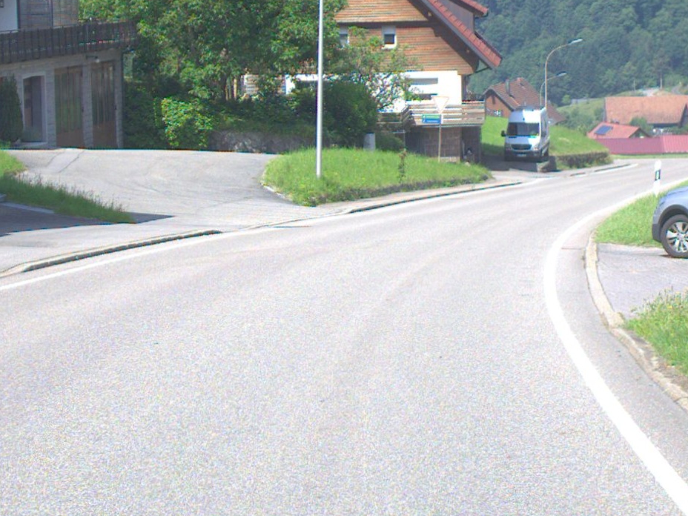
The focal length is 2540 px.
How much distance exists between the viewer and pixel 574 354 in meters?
20.1

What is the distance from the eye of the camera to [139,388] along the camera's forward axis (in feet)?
55.5

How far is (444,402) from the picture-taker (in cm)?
1622

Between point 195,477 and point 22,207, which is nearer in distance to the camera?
point 195,477

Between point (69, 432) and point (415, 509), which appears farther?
point (69, 432)

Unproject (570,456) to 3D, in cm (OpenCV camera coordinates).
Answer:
(119, 104, 1341)

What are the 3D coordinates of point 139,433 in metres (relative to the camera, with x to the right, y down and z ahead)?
(-1.14, 0.97, 14.19)

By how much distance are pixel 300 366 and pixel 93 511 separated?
7.58 metres

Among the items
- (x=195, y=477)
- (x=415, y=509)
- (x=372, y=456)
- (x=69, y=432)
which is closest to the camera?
(x=415, y=509)

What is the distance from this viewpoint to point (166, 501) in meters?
11.5

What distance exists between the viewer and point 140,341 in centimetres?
2105

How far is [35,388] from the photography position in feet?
54.9

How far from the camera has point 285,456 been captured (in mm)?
13228

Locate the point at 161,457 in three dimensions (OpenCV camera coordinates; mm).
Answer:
(-937, 1018, 13085)

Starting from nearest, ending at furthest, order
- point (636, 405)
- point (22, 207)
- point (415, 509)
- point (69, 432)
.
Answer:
point (415, 509)
point (69, 432)
point (636, 405)
point (22, 207)

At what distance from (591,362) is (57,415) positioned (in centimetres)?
561

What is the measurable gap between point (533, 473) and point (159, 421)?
2973 mm

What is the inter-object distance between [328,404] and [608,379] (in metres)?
2.88

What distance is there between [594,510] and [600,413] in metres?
4.34

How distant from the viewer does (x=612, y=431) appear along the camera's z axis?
48.1ft

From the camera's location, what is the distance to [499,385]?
17386 millimetres

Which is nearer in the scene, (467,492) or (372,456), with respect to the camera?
(467,492)

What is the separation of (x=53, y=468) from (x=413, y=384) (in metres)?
5.25
